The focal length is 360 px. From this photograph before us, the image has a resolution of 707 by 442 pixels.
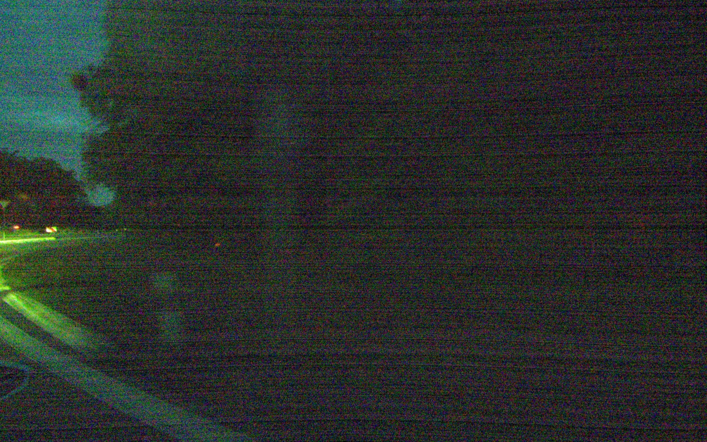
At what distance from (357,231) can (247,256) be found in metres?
4.12

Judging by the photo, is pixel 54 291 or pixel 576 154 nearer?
pixel 576 154

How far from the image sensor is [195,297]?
788cm

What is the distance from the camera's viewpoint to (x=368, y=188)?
659 centimetres

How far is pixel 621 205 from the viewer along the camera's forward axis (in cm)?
508

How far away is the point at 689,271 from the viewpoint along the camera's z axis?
15.6 ft

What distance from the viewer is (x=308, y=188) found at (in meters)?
8.36

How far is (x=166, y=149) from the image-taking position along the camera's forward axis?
12153 mm

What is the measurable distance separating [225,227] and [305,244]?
10.2 ft

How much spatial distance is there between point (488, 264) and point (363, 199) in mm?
2747

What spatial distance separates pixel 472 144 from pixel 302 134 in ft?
9.98

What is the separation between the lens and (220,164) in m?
9.74

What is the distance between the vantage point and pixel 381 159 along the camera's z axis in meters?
6.74

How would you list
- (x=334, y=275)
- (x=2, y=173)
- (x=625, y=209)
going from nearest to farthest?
1. (x=625, y=209)
2. (x=334, y=275)
3. (x=2, y=173)

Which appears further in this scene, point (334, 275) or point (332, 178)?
point (332, 178)

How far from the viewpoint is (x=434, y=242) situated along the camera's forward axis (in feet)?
21.4

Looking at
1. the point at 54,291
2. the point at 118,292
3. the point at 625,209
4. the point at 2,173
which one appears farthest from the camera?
the point at 2,173

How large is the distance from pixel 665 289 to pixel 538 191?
6.57ft

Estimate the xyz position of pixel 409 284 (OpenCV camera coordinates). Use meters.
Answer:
(0.96, 0.96, 6.31)

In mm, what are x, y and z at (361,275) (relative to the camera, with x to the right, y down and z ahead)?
(147, 856, 6736)

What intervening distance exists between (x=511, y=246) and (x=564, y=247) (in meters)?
0.74

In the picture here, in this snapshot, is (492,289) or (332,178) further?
(332,178)

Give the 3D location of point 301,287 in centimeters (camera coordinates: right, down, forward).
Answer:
(-107, 115, 730)
